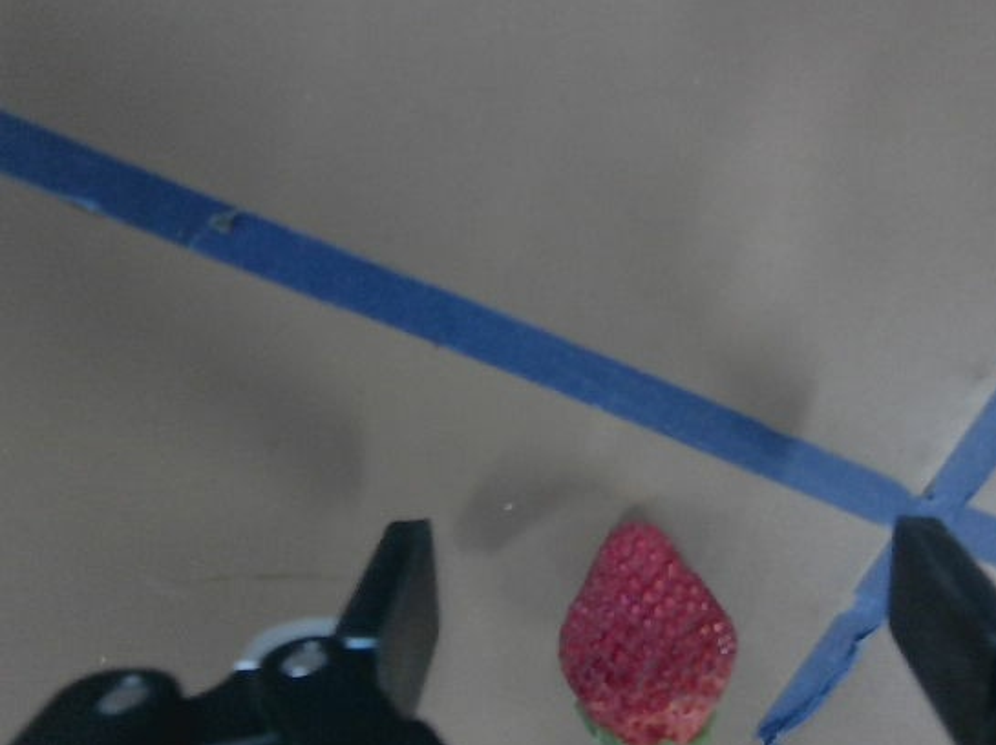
**Question:** Grasp planning: width of the strawberry?
Options: 1.2 inches | 0.4 inches | 1.9 inches | 0.7 inches
**Answer:** 1.2 inches

**Question:** Report the depth value at the strawberry.
Options: 5.6 inches | 3.1 inches | 10.1 inches | 18.2 inches
**Answer:** 5.6 inches

